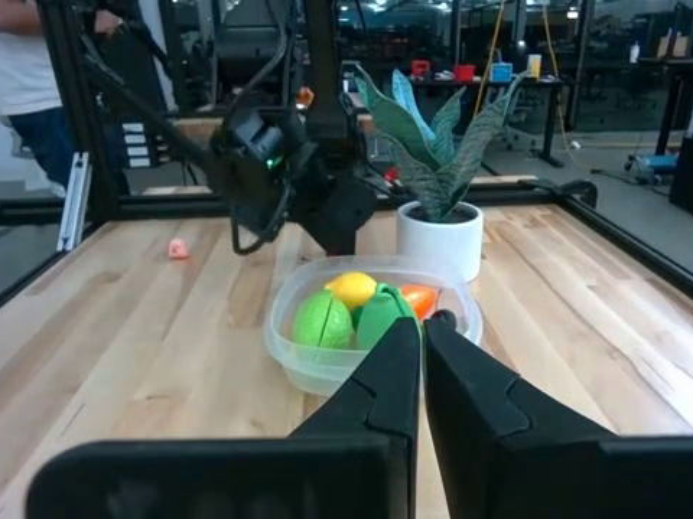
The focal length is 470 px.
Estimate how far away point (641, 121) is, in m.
4.861
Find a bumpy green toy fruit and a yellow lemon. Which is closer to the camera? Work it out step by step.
Bumpy green toy fruit: at (322, 325), depth ≈ 35.9 cm
Yellow lemon: at (351, 286), depth ≈ 43.4 cm
Comparison: 35.9 < 43.4
Closer: bumpy green toy fruit
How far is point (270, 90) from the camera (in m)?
0.446
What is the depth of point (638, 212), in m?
3.299
